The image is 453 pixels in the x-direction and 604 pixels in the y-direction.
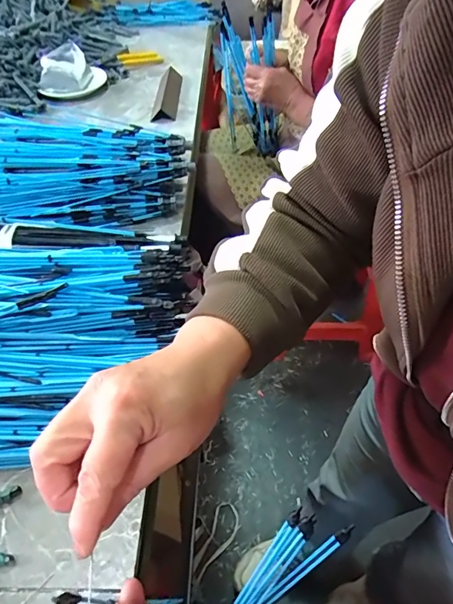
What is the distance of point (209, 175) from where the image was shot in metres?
0.996

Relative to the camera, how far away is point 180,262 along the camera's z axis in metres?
0.482

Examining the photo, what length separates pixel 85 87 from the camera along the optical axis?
0.919m

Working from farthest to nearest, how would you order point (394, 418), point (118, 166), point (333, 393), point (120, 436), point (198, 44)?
point (333, 393) → point (198, 44) → point (118, 166) → point (394, 418) → point (120, 436)

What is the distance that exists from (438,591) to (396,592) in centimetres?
10.6

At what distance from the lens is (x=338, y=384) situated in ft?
4.377

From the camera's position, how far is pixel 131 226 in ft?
2.009

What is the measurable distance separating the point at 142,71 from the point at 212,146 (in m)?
0.245

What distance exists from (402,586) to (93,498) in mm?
641

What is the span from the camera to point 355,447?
0.597 metres

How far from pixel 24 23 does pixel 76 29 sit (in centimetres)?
17.4

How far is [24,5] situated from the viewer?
41.12 inches

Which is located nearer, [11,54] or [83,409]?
[83,409]

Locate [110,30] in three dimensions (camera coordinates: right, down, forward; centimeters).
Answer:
(-33.5, -78.5, 120.3)

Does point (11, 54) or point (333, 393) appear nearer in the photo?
point (11, 54)

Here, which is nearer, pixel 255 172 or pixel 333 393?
pixel 255 172

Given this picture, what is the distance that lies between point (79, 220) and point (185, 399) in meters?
0.452

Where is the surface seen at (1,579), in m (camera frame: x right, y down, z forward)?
(-0.176, 0.217, 0.324)

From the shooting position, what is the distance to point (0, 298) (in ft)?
1.363

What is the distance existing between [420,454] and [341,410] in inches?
39.54

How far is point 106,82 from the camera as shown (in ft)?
3.138

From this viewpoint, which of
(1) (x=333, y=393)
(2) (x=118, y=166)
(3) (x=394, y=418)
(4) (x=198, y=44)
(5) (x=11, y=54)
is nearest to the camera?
(3) (x=394, y=418)

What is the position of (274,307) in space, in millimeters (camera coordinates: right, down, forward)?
(33, 4, 283)
